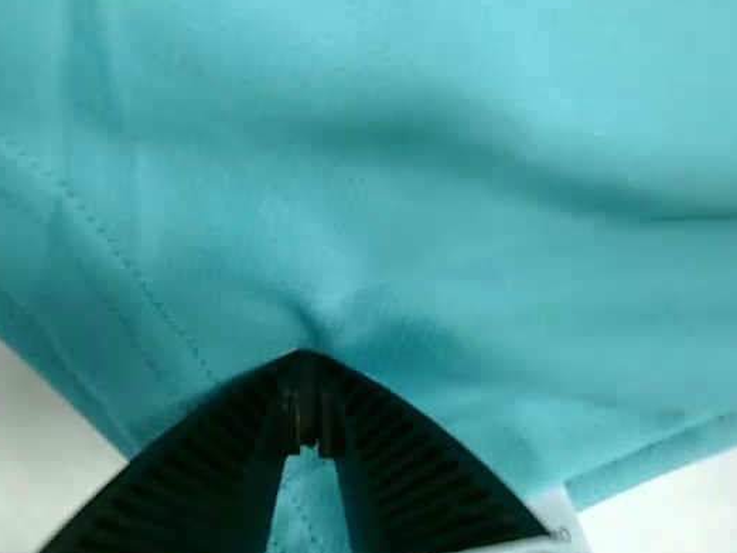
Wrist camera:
Prompt: How far into the scene is the point at x=461, y=157, counting from the camera in centimetres? Roughly is fine.
Response: 11 cm

Prompt: Checking: how far is the point at x=381, y=463 from my camera right now in centimetres? Roughly is fine.
Response: 9 cm

Prompt: Which is further off, the point at x=369, y=539 or the point at x=354, y=279?
Response: The point at x=354, y=279

Prompt: What's the depth of the point at x=635, y=294 in this frame in centimetres? Roughly is fine.
Response: 12 cm

Prompt: Looking at this photo, what's the depth of the point at x=330, y=30 in centimetres? Roughly is fine.
Response: 10 cm

Prompt: Please report the distance between the lens and the point at x=409, y=434. Measure in centimetres. Roughly is fine.
Response: 10 cm

